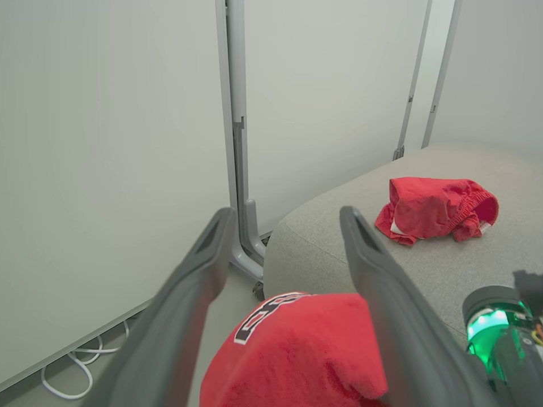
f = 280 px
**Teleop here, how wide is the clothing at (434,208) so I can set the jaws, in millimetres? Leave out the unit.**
98

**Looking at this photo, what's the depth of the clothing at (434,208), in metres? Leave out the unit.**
0.448

